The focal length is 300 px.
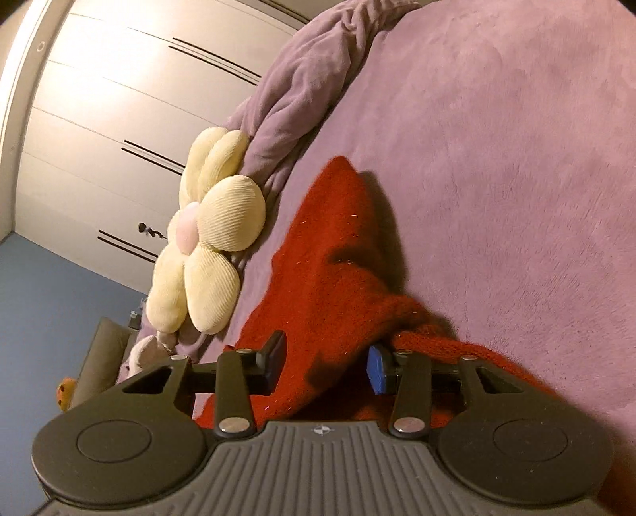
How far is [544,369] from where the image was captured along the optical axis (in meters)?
0.091

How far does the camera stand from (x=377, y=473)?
0.043m

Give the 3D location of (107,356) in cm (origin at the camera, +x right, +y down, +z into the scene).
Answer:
(-139.9, 56.5, 150.3)

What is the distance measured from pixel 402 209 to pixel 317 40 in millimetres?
439

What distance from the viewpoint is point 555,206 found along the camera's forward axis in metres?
0.105

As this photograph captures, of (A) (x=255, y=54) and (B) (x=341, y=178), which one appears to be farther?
(A) (x=255, y=54)

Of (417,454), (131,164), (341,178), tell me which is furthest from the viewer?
(131,164)

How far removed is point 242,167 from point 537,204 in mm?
553

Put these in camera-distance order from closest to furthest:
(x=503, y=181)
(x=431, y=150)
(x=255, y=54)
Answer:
(x=503, y=181), (x=431, y=150), (x=255, y=54)

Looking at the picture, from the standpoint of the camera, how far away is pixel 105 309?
2049 millimetres

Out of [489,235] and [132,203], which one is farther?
[132,203]

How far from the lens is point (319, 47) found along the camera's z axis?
1.394 ft

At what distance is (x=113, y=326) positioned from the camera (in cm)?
171.3

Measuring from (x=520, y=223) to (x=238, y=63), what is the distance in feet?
6.832

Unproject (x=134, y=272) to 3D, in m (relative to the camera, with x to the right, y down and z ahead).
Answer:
(-1.711, 0.022, 2.322)

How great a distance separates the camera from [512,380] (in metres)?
0.068

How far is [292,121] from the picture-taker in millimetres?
492

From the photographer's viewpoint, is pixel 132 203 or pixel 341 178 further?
pixel 132 203

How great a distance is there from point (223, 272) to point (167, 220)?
1.896 m

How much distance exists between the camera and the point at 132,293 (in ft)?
7.796

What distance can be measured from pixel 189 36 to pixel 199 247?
1770 millimetres

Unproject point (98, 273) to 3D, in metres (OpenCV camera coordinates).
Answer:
(-2.111, 0.038, 2.232)

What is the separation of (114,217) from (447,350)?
2606mm
